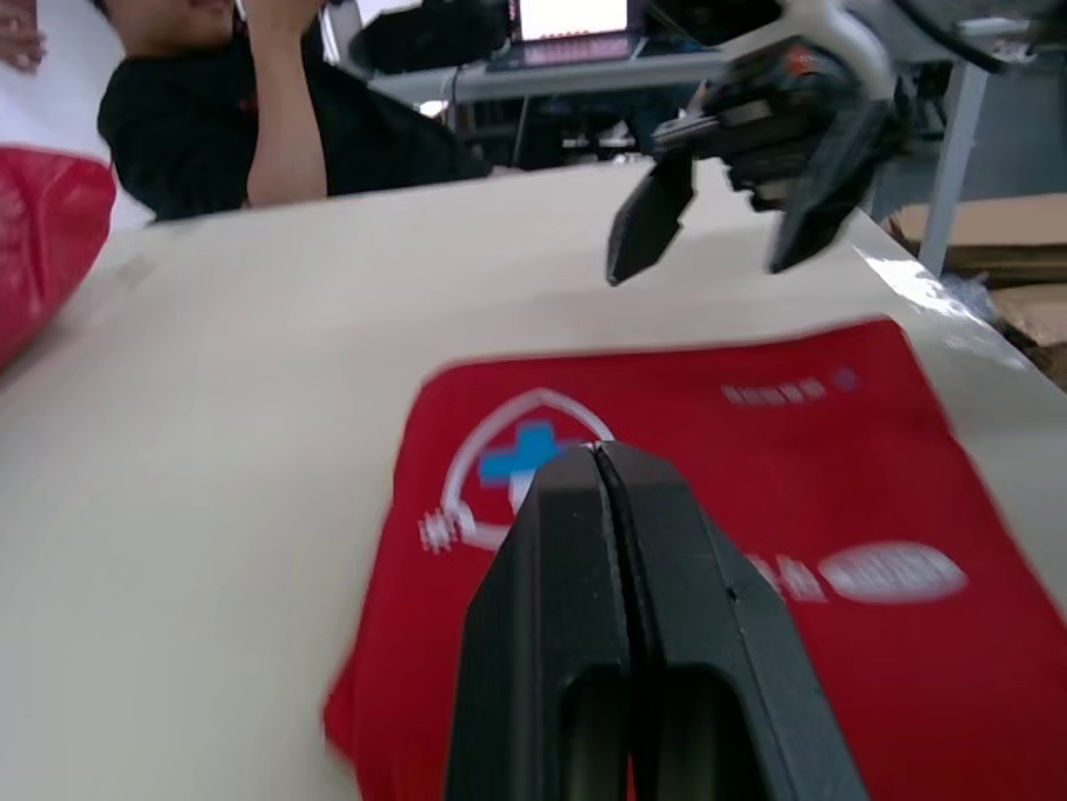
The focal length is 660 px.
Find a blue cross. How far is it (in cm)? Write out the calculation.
Location: (536, 441)
Edge pixels: (478, 478), (553, 431)
Size in the image = √((553 − 478)² + (478 − 431)²) = 89 px
Real size ≈ 3.4 cm
Distance from the camera = focal length × real size / size in the image = 660 × 3.4 / 89 = 25.2 cm
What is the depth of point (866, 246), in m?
0.40
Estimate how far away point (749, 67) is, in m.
0.26
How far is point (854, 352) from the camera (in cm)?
26.5
